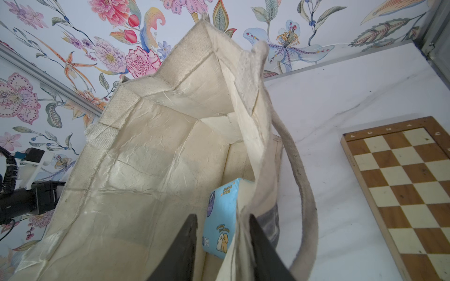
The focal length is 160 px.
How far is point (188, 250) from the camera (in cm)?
7.3
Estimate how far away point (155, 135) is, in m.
0.28
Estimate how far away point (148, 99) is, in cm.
22.5
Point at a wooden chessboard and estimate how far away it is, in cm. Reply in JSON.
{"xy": [399, 154], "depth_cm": 24.7}
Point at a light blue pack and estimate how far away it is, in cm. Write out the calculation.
Position in the image: (219, 228)
Edges: (208, 252), (235, 179)
Span in pixels = √((235 − 208)² + (252 − 179)²) = 78 px
Actual span ≈ 11.8 cm
Depth = focal length × actual span ÷ span in pixels = 160 × 11.8 ÷ 78 = 24.2 cm
